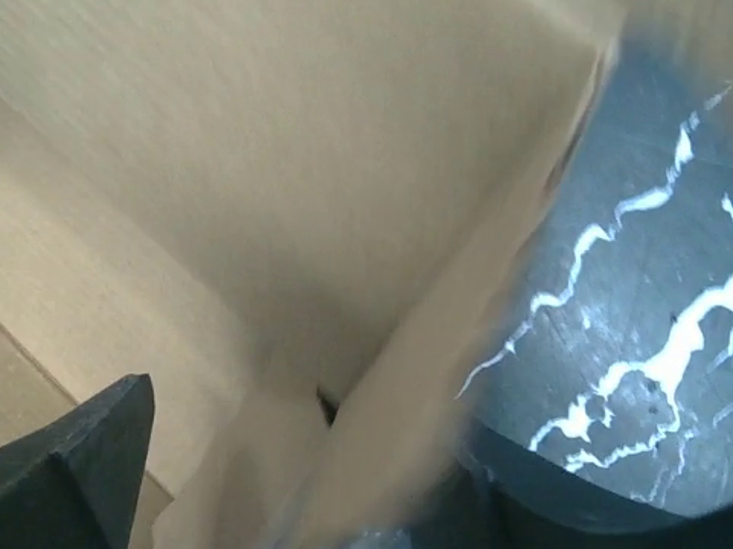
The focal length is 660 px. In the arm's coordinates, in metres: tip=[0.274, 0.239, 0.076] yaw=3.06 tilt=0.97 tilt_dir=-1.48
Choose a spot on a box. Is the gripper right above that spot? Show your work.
Box: at (212, 144)
Spot straight below the gripper: (307, 383)
Error right in the image ~ -0.012 m
Error up in the image ~ 0.055 m
Image right, in the arm's axes = (cos(yaw), sin(yaw)) = (cos(3.06), sin(3.06)) = (-0.997, 0.082)
Image up, in the arm's axes = (-sin(yaw), cos(yaw)) = (-0.082, -0.997)
Move = error right * image right + error up * image up = -0.012 * (-0.997, 0.082) + 0.055 * (-0.082, -0.997) = (0.007, -0.056) m
New position = tip + move = (0.274, 0.239) + (0.007, -0.056) = (0.281, 0.183) m
Length of the move = sqrt(0.007**2 + (-0.056)**2) = 0.056 m
Lined up (within 0.02 m)? 0.056 >= 0.02, so no
